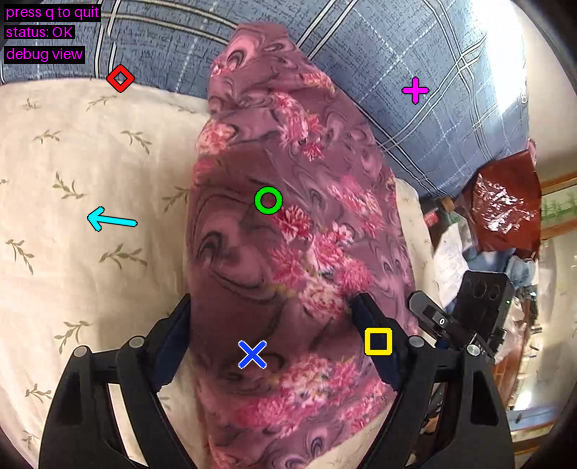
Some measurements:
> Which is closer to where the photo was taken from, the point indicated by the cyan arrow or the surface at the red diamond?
point indicated by the cyan arrow
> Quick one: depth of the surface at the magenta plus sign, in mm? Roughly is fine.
182
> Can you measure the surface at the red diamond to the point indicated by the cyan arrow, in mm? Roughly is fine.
133
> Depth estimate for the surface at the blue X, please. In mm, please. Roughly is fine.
80
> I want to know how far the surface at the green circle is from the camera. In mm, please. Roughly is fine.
94
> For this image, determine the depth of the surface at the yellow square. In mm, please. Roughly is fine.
76
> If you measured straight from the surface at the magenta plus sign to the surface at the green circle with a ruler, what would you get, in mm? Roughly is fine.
243
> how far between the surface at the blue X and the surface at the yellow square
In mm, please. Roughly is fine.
51
